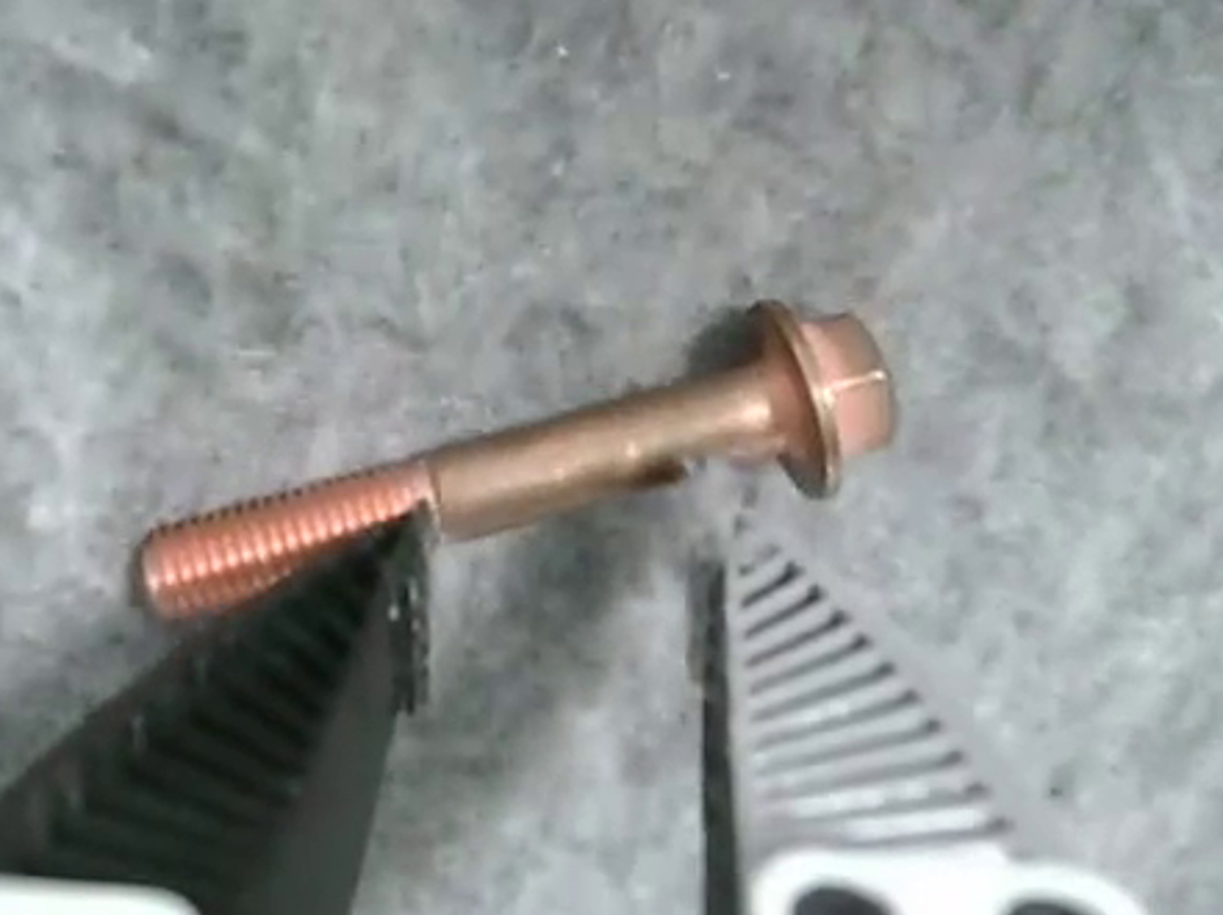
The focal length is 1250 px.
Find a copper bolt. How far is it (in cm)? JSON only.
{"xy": [808, 403], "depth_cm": 12.1}
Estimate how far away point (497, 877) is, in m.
0.15
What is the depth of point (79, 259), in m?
0.10
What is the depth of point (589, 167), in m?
0.11
